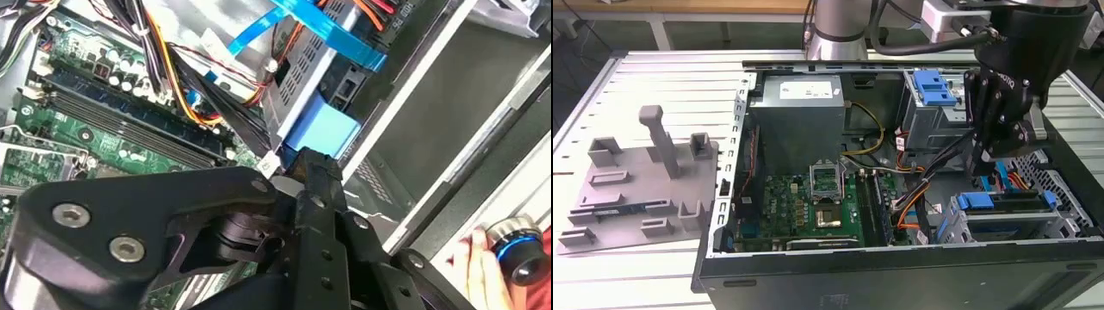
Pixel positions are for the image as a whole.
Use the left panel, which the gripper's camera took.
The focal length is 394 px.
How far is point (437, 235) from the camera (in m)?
0.206
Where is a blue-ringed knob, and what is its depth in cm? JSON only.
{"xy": [518, 249], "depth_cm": 42.2}
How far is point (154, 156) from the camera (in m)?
0.331
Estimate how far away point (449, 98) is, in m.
0.242
